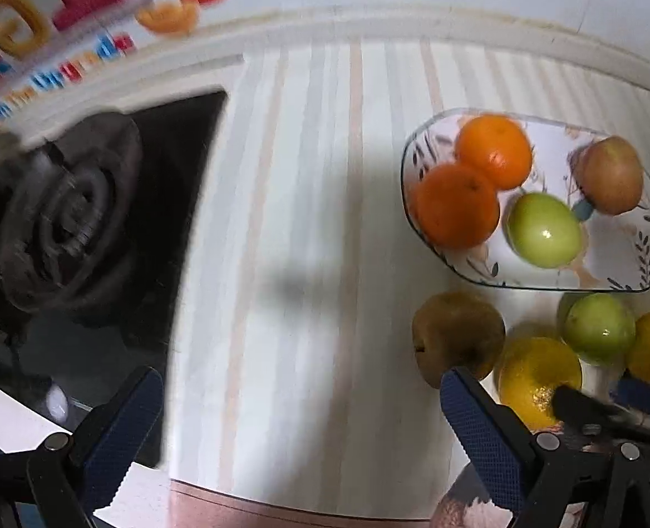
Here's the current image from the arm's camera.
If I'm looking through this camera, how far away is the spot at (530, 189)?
25.5 centimetres
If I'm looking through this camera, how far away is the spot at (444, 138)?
27.0 centimetres
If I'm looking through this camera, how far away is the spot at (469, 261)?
23.9 centimetres
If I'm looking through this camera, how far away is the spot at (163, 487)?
22.9 centimetres
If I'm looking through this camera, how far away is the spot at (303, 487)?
21.9 centimetres
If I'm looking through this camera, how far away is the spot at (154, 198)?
31.2 centimetres
